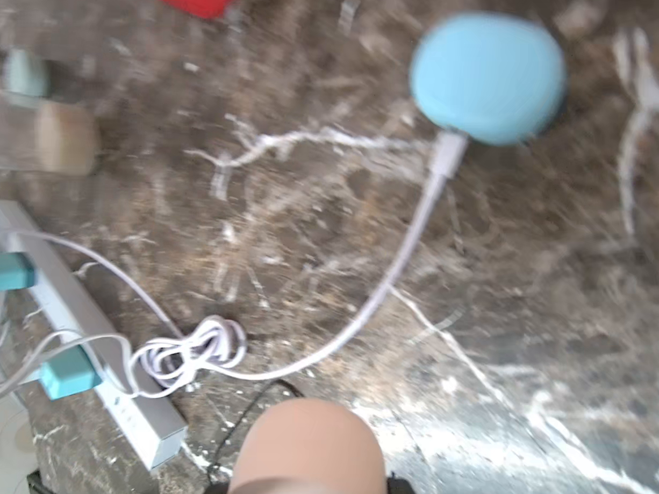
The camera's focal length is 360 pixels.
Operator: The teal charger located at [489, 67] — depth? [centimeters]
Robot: about 14.0 cm
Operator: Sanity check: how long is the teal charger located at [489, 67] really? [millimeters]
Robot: about 61 mm
